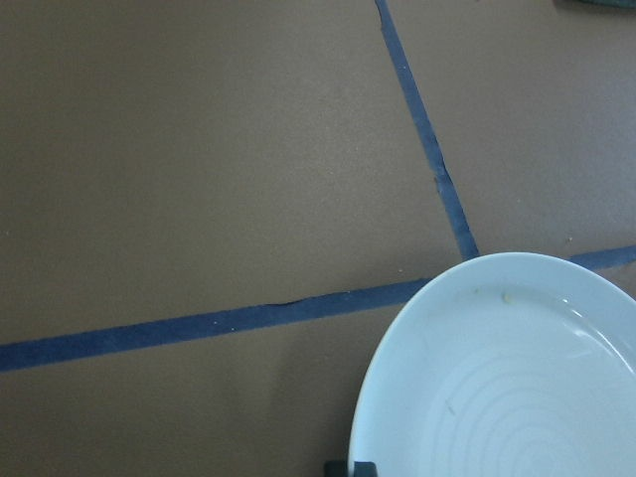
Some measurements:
- Depth of the spot at (136, 156) from the viewer, in centimetres?
- 20.6 centimeters
- Tell me how far into the scene the spot at (56, 18) sits, measured from the camera. Measure in centimetres.
- 22.4 centimeters
- Any idea how far the spot at (136, 156) is from the spot at (623, 368), in centimetres?
- 24.3 centimeters
- From this vantage point, how far off is the spot at (583, 81), in centimetres?
- 29.5 centimeters
